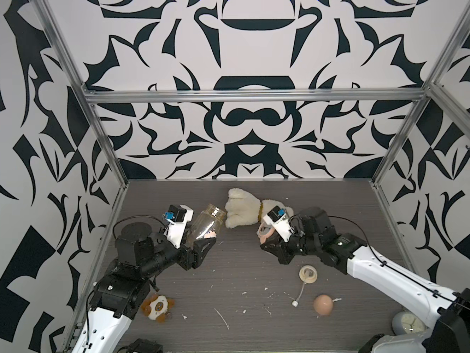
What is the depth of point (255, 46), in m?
0.838
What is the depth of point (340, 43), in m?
0.833
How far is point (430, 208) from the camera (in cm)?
94.4
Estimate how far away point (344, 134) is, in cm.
109.9
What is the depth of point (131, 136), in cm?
109.2
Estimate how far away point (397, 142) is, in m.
1.097
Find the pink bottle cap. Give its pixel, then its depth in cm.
(323, 305), 84.1 cm
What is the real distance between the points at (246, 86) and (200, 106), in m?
0.187
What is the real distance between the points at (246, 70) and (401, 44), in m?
0.487
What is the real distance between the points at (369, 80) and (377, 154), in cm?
34.9
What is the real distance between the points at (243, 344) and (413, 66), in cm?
104.2
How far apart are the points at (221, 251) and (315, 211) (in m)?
0.479
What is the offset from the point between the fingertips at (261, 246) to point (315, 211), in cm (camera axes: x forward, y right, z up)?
-16.5, 11.2, 10.4
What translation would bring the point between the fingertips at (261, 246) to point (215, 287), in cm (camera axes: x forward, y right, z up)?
12.4, -14.9, -15.8
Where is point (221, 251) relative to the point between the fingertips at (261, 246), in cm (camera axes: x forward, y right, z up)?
21.6, -13.2, -5.2
